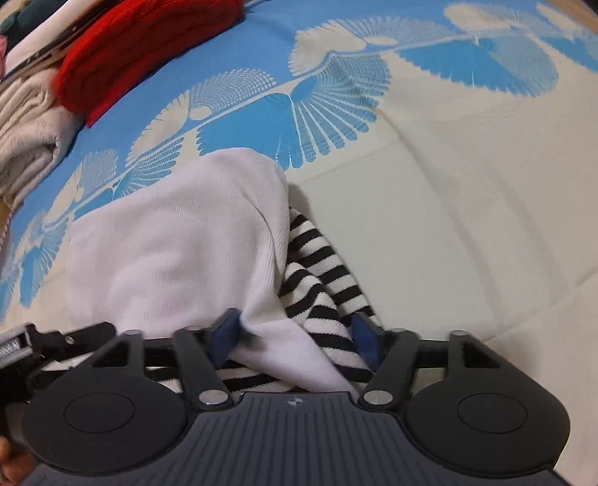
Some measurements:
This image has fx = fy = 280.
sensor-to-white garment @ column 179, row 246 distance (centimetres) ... 15.0
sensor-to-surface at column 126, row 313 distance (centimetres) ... 14.4
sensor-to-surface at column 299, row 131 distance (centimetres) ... 27.3
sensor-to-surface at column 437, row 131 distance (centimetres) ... 21.5
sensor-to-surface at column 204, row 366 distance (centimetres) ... 6.9
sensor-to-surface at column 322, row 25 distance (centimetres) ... 38.1
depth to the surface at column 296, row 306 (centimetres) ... 14.8
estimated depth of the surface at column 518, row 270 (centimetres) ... 14.8
